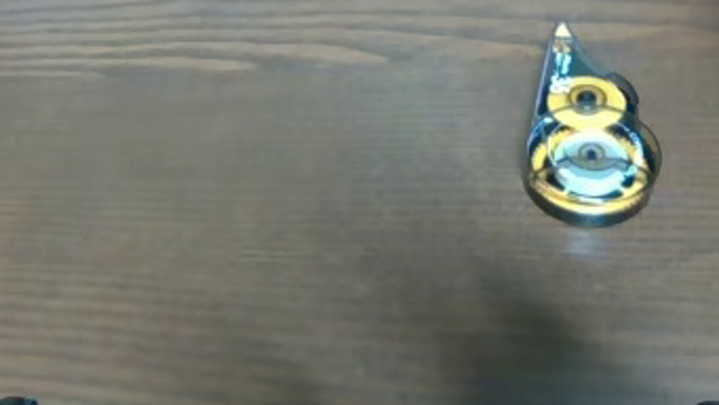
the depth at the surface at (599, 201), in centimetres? It's about 23.9 centimetres away.
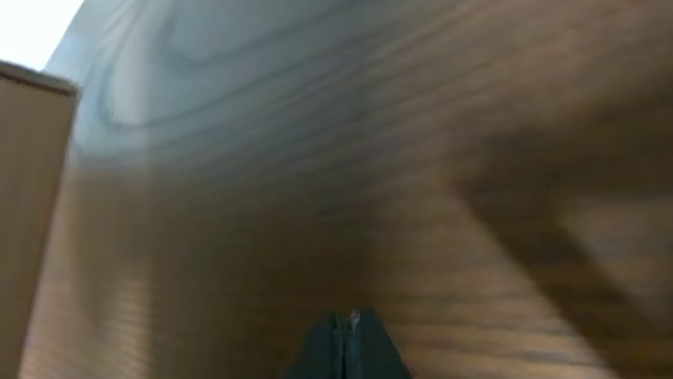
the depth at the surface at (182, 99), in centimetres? It's about 25.1 centimetres away.
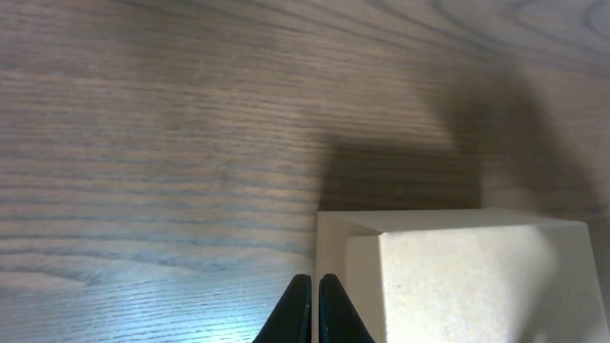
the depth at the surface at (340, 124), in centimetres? It's about 29.0 centimetres away.
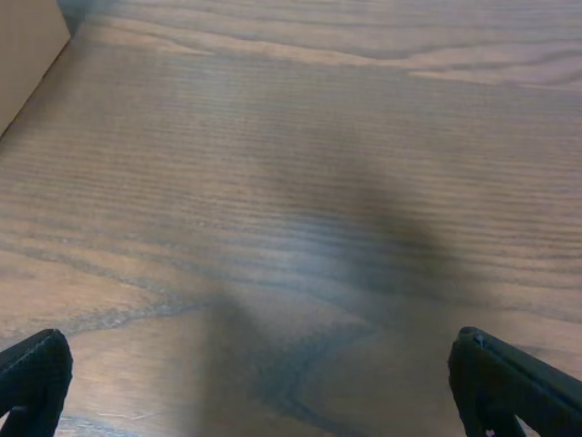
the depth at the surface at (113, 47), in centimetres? It's about 27.3 centimetres away.
